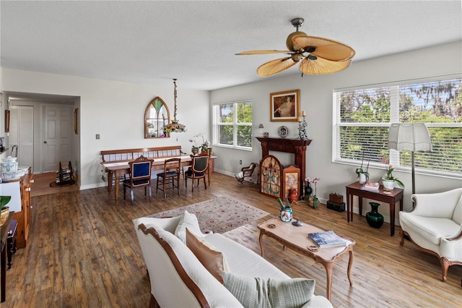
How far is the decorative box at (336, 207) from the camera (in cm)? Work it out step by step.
Endpoints: (326, 205), (345, 207)
True span: about 33.5 cm
Span in pixels = sqrt((345 - 326)^2 + (207 - 205)^2) = 19 px
Focal length: about 230 px
Depth = focal length * true span / span in pixels = 230 * 33.5 / 19 = 405.5 cm
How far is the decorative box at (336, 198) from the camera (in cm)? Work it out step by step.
Endpoints: (328, 196), (343, 200)
True span: about 26.6 cm
Span in pixels = sqrt((343 - 328)^2 + (200 - 196)^2) = 16 px
Depth = focal length * true span / span in pixels = 230 * 26.6 / 16 = 382.4 cm
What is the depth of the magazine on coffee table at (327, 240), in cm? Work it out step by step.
Endpoints: (308, 234), (346, 244)
True span: about 37.2 cm
Span in pixels = sqrt((346 - 308)^2 + (244 - 234)^2) = 39 px
Depth = focal length * true span / span in pixels = 230 * 37.2 / 39 = 219.4 cm
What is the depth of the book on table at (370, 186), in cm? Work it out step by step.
Endpoints: (361, 186), (379, 187)
True span: about 26.0 cm
Span in pixels = sqrt((379 - 361)^2 + (187 - 186)^2) = 18 px
Depth = focal length * true span / span in pixels = 230 * 26.0 / 18 = 332.2 cm
